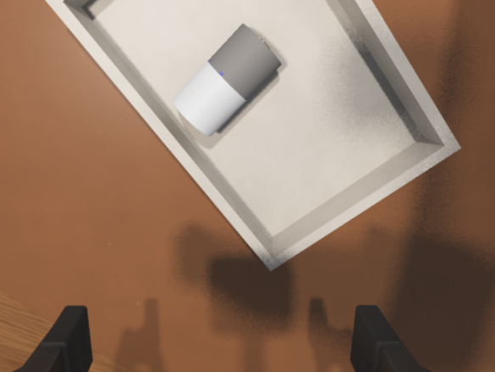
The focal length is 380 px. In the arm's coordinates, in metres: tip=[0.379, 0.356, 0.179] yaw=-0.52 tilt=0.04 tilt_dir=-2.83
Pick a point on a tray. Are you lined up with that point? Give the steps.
Tray: at (299, 122)
Where the gripper would land: (226, 207)
Offset right in the image ~ 0.048 m
Offset up in the image ~ 0.063 m
Image right, in the arm's axes = (cos(yaw), sin(yaw)) = (cos(-0.52), sin(-0.52)) = (0.868, -0.497)
Image up, in the arm's axes = (-sin(yaw), cos(yaw)) = (0.497, 0.868)
Move = offset right * image right + offset up * image up = 0.048 * (0.868, -0.497) + 0.063 * (0.497, 0.868) = (0.073, 0.031) m
New position = tip + move = (0.379, 0.356) + (0.073, 0.031) = (0.452, 0.387) m
Distance to move = sqrt(0.073**2 + 0.031**2) = 0.079 m
Lined up (within 0.02 m)? 0.079 >= 0.02, so no
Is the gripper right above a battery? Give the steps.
Battery: at (226, 80)
Where the gripper would land: (226, 207)
Offset right in the image ~ 0.000 m
Offset up in the image ~ 0.092 m
Image right, in the arm's axes = (cos(yaw), sin(yaw)) = (cos(-0.52), sin(-0.52)) = (0.868, -0.497)
Image up, in the arm's axes = (-sin(yaw), cos(yaw)) = (0.497, 0.868)
Move = offset right * image right + offset up * image up = 0.000 * (0.868, -0.497) + 0.092 * (0.497, 0.868) = (0.046, 0.080) m
New position = tip + move = (0.379, 0.356) + (0.046, 0.080) = (0.425, 0.436) m
Distance to move = sqrt(0.046**2 + 0.080**2) = 0.092 m
Lined up (within 0.02 m)? 0.092 >= 0.02, so no
